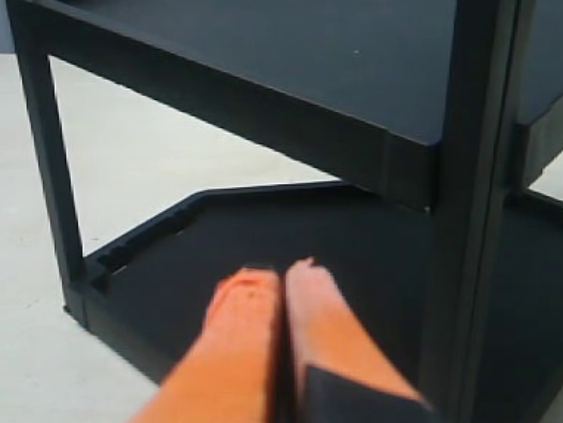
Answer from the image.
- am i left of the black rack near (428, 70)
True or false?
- True.
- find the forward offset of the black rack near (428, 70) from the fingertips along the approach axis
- Around 14.4 cm to go.
